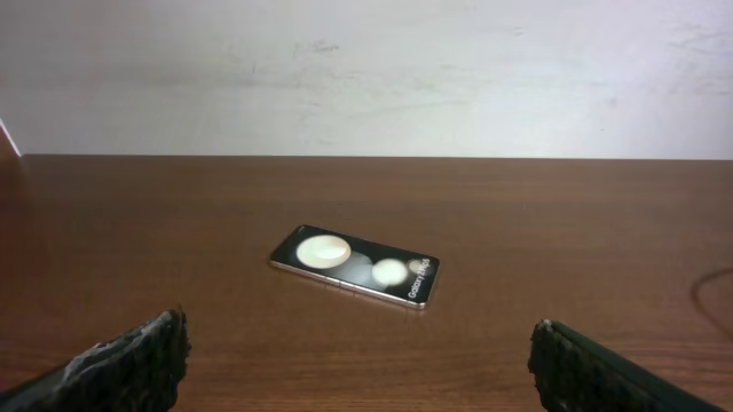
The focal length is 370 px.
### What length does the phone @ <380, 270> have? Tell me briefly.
168 mm.

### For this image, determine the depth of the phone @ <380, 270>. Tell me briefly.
Looks like 371 mm.

